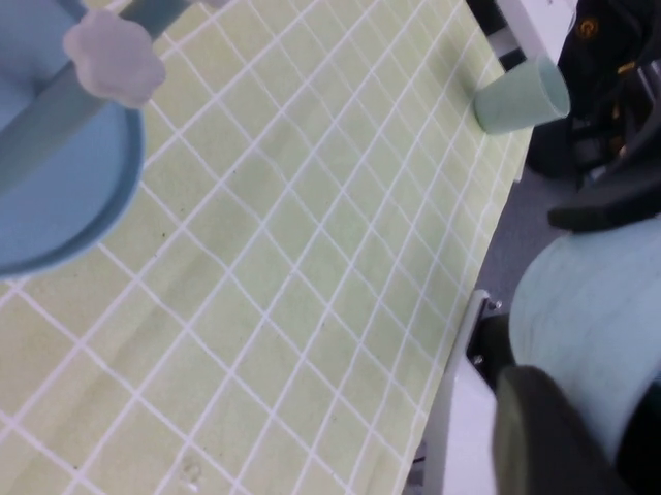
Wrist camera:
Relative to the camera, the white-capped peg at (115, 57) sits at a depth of 21 cm.
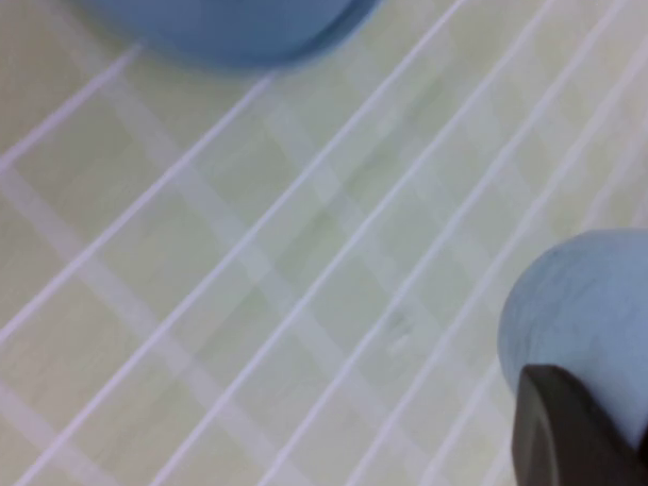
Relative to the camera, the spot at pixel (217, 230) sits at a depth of 27 cm.
